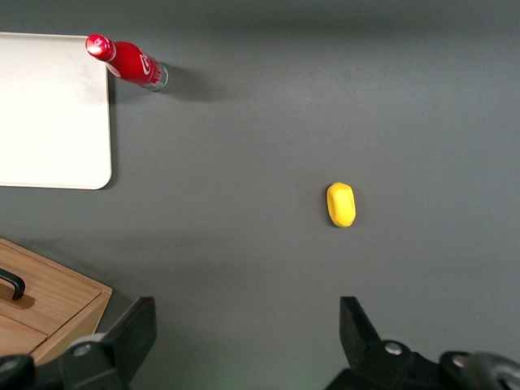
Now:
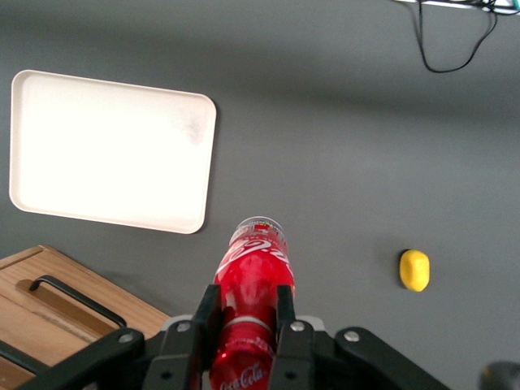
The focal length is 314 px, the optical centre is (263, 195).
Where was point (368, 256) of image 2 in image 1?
[292, 194]
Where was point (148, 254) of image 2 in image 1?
[61, 216]
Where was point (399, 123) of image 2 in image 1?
[305, 44]
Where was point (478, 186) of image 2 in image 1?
[403, 105]
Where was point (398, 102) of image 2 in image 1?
[301, 21]
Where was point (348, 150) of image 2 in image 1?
[254, 80]
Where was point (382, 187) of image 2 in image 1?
[296, 117]
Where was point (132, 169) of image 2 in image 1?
[29, 127]
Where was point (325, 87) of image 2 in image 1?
[219, 13]
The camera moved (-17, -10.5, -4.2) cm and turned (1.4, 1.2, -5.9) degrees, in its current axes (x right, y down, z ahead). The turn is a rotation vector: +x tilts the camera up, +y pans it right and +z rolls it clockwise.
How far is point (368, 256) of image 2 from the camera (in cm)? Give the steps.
Same point in image 1: (292, 194)
Lens distortion: small
With the camera's turn undone = (292, 194) rotated by (-1.4, -1.2, 5.9) degrees = (285, 204)
Shift in x = 285 - 368 = -83 px
Pixels from centre = 285 - 263 = 22 px
Depth = (focal length * move right - pixels from centre * move ahead) / shift = (314 * (-17) - 22 * (-4.2)) / (-83) = (-5338 - (-92.4)) / (-83) = -5245.6 / (-83) = 63.2 cm
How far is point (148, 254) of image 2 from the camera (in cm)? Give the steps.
Same point in image 1: (61, 216)
Lens distortion: small
With the camera's turn undone = (61, 216) rotated by (-1.4, -1.2, 5.9) degrees = (50, 203)
Shift in x = 50 - 148 = -98 px
Pixels from centre = 50 - 263 = -213 px
Depth = (focal length * move right - pixels from centre * move ahead) / shift = (314 * (-17) - (-213) * (-4.2)) / (-98) = (-5338 - 894.6) / (-98) = -6232.6 / (-98) = 63.6 cm
